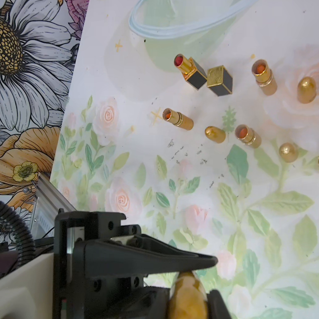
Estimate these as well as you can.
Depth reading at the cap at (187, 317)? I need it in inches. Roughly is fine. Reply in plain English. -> Maybe 3 in.
